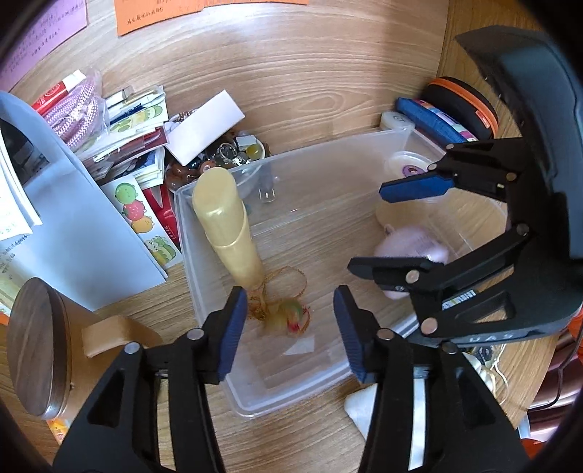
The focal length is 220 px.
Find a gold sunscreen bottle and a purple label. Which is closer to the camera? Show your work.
Gold sunscreen bottle: pixel (219, 209), depth ≈ 10.5 cm
Purple label: pixel (410, 168), depth ≈ 18.2 cm
Depths: 10.5 < 18.2
Closer to the camera: gold sunscreen bottle
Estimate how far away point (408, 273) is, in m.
0.099
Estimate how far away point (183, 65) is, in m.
0.162
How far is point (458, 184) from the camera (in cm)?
11.6
